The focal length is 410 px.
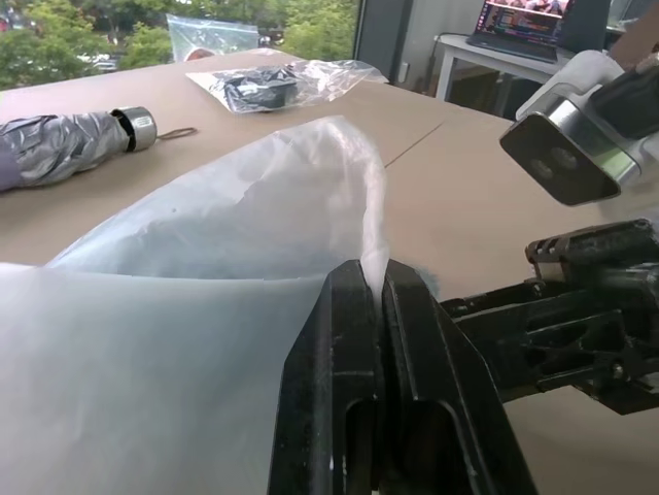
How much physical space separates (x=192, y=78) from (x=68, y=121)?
253 millimetres

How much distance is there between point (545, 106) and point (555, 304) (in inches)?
2.31

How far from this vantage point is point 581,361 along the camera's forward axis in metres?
0.11

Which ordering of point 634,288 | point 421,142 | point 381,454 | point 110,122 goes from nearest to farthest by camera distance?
1. point 381,454
2. point 634,288
3. point 110,122
4. point 421,142

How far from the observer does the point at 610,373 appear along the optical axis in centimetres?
11.2

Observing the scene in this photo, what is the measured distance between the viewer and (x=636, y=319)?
0.11 metres

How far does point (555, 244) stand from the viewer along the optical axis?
12.3 centimetres

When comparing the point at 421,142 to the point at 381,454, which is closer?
the point at 381,454

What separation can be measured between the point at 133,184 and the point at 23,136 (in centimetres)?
7.6

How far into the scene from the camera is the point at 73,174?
0.32 m

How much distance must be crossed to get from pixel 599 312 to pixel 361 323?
8.1 cm

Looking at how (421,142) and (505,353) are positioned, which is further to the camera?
(421,142)

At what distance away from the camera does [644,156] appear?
11.9 cm

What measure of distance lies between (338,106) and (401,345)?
515 millimetres

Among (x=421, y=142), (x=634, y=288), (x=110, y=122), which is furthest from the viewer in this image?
(x=421, y=142)

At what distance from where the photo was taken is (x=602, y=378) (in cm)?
11.3

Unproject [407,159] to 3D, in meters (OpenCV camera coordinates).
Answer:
(0.080, -0.091, 0.431)

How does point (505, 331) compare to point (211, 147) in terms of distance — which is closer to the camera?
point (505, 331)

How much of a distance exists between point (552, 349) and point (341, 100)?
19.94 inches

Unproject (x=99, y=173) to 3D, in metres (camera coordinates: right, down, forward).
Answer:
(-0.188, -0.059, 0.332)

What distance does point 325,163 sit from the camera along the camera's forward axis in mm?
117

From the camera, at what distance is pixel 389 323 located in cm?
6.9

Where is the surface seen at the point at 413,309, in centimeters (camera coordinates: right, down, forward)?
(1.4, 1.1, 7.1)
